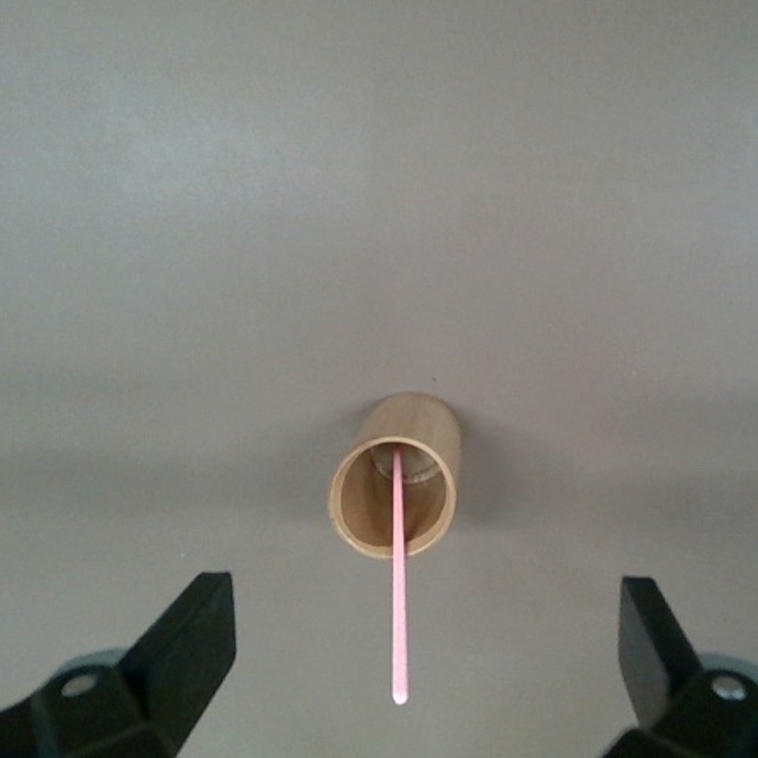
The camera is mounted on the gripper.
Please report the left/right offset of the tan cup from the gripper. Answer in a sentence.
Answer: To be in line with the tan cup, the fingertips should slide 0.026 m left.
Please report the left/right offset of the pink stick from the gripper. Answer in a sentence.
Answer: To be in line with the pink stick, the fingertips should slide 0.028 m left.
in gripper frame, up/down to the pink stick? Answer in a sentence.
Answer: To line the gripper up with the pink stick in its own frame, it must move 0.131 m down.
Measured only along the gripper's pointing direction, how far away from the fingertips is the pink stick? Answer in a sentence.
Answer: The forward distance from the fingertips along the approach axis to the pink stick is 0.163 m.
